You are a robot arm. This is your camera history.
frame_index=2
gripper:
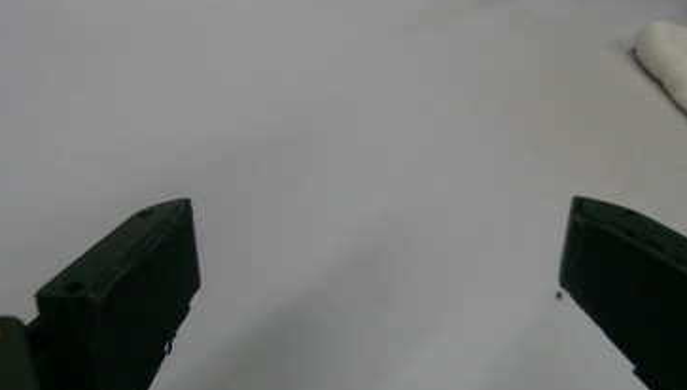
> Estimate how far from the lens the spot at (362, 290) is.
158 millimetres
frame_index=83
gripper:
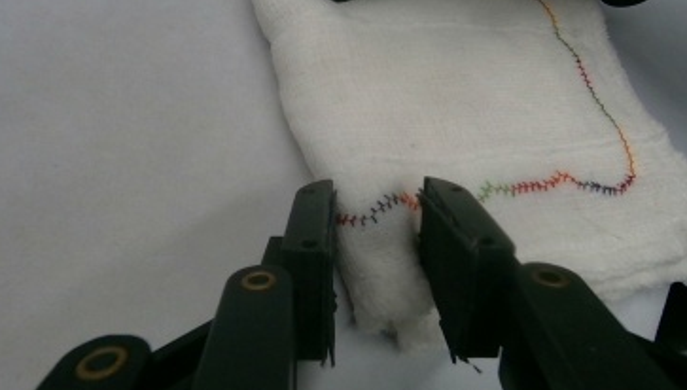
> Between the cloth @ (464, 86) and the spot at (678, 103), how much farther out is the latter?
57 millimetres
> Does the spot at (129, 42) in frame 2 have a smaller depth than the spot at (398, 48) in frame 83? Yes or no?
no
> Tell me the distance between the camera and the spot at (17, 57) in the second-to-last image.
212 millimetres
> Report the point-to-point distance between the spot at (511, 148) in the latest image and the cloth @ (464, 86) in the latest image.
25 millimetres
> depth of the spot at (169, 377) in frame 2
129 millimetres
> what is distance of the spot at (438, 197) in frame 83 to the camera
87 millimetres
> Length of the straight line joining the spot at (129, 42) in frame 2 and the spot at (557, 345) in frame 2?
263 millimetres
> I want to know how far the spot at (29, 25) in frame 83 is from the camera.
114 millimetres
